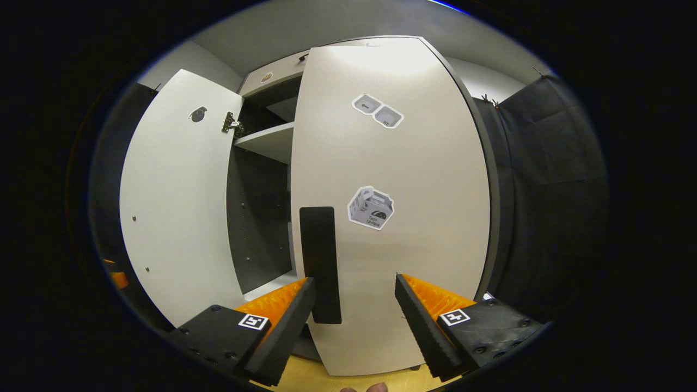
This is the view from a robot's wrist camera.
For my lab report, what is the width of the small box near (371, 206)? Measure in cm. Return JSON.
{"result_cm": 4.8}

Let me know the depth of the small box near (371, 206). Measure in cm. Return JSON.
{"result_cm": 19.5}

